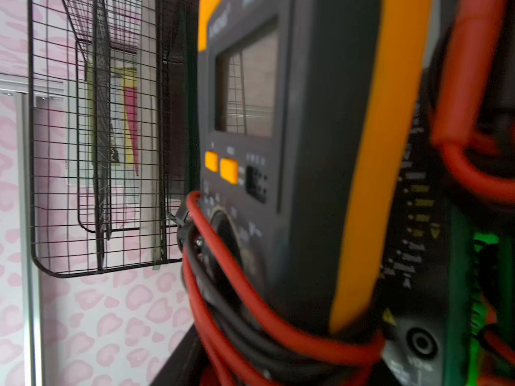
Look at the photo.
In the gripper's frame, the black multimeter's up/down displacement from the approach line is 9.6 cm up.
